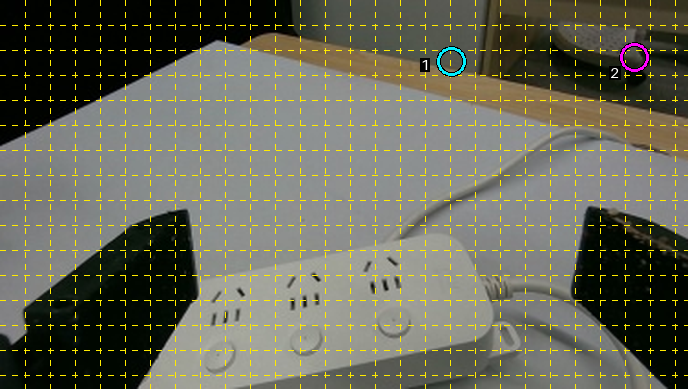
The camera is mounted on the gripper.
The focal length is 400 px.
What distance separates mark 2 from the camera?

57.0 in.

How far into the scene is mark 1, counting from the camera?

About 57.7 in.

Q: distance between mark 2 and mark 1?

Just about 26.4 in.

